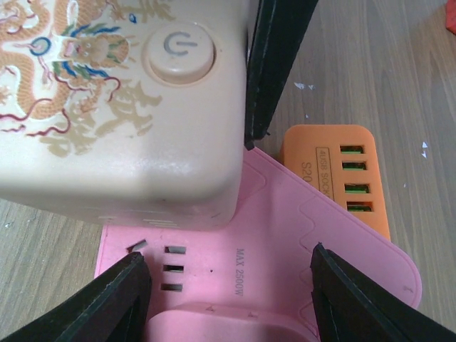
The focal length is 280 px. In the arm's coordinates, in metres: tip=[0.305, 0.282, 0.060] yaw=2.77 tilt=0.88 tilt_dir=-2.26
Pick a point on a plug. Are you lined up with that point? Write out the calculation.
Plug: pixel (228, 328)
Going straight down, the gripper lands at: (230, 267)
Error right in the picture ≈ -0.006 m
Error up in the picture ≈ -0.016 m
Picture right, in the arm's axes = (cos(yaw), sin(yaw)) = (cos(2.77), sin(2.77)) = (-0.932, 0.363)
Picture up, in the arm's axes = (-sin(yaw), cos(yaw)) = (-0.363, -0.932)
Move = error right · picture right + error up · picture up = -0.006 · (-0.932, 0.363) + (-0.016) · (-0.363, -0.932) = (0.011, 0.013) m
Target = tip + move = (0.305, 0.282) + (0.011, 0.013) = (0.316, 0.295) m
Distance to move = √(0.011² + 0.013²) = 0.017 m
Lined up (within 0.02 m)? 0.017 < 0.02, so yes
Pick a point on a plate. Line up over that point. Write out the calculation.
Plate: pixel (285, 235)
Going straight down, the gripper lands at: (230, 267)
Error right in the picture ≈ 0.018 m
Error up in the picture ≈ 0.010 m
Picture right, in the arm's axes = (cos(yaw), sin(yaw)) = (cos(2.77), sin(2.77)) = (-0.932, 0.363)
Picture up, in the arm's axes = (-sin(yaw), cos(yaw)) = (-0.363, -0.932)
Move = error right · picture right + error up · picture up = 0.018 · (-0.932, 0.363) + 0.010 · (-0.363, -0.932) = (-0.020, -0.003) m
Target = tip + move = (0.305, 0.282) + (-0.020, -0.003) = (0.285, 0.279) m
Distance to move = √((-0.020)² + (-0.003)²) = 0.02022 m
Lined up before moving (within 0.02 m)? 0.02022 ≥ 0.02, so no
